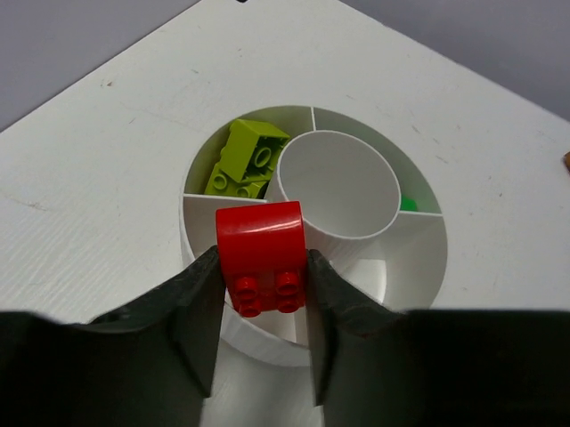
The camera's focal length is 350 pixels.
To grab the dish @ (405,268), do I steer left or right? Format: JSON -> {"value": "right"}
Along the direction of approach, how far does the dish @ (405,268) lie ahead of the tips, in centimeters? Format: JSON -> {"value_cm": 3.7}
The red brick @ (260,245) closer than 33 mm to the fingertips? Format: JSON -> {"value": true}
